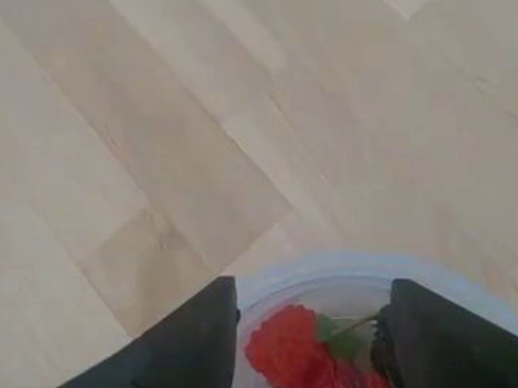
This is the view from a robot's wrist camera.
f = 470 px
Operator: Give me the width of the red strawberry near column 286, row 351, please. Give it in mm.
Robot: 25
